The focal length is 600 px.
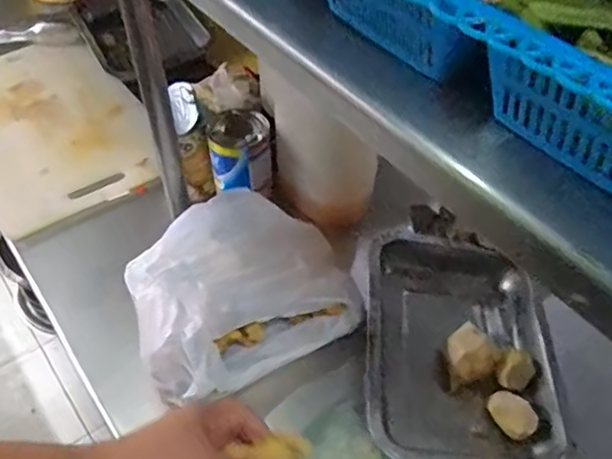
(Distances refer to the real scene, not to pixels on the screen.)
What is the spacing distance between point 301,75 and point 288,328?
0.268 m

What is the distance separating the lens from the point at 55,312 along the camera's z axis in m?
0.722

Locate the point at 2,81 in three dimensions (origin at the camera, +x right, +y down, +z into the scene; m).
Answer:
(-0.452, -0.220, 0.900)

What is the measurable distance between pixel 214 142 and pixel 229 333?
0.223m

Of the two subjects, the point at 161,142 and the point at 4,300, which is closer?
the point at 161,142

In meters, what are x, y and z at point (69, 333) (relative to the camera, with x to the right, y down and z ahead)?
(-0.282, 0.124, 0.719)

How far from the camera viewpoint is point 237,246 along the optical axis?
596mm

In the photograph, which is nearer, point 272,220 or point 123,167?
point 272,220

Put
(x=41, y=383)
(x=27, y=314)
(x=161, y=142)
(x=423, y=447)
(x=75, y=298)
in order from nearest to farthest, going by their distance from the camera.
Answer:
(x=423, y=447) < (x=161, y=142) < (x=75, y=298) < (x=27, y=314) < (x=41, y=383)

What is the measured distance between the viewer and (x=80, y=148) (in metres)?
0.802

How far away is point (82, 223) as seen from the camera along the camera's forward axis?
742 mm

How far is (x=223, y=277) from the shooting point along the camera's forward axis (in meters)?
0.566

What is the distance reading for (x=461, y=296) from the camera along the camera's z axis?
2.157 feet

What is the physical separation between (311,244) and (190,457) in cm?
28.4

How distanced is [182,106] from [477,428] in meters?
0.454

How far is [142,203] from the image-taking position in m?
0.761

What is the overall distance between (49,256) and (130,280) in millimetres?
186

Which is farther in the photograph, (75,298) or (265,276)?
(75,298)

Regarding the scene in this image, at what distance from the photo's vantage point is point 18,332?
1.554 meters

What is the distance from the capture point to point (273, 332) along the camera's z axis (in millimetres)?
603

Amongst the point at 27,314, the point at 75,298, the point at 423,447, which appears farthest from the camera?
the point at 27,314

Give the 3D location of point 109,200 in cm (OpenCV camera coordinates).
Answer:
(-24.9, -3.7, 76.5)

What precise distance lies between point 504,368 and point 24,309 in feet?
3.416
